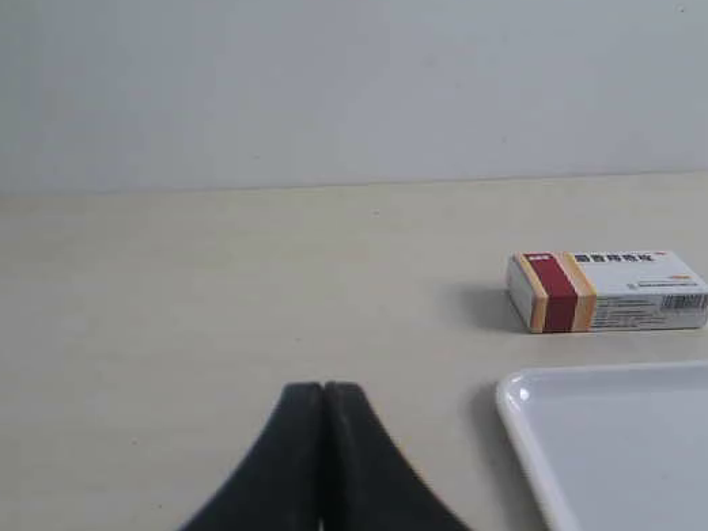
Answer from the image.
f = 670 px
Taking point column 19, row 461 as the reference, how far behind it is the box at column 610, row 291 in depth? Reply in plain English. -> With point column 19, row 461 set to zero depth, the box at column 610, row 291 sits at 0.088 metres.
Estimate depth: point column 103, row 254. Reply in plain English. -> The estimated depth of point column 103, row 254 from the camera is 0.598 metres.
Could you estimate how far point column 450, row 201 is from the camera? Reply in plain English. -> In this image, the depth of point column 450, row 201 is roughly 0.681 metres.
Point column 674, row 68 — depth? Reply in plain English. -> Relative to the camera, point column 674, row 68 sits at a depth of 0.686 metres.
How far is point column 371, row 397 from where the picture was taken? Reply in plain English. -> Relative to the camera, point column 371, row 397 sits at a depth of 0.433 metres.
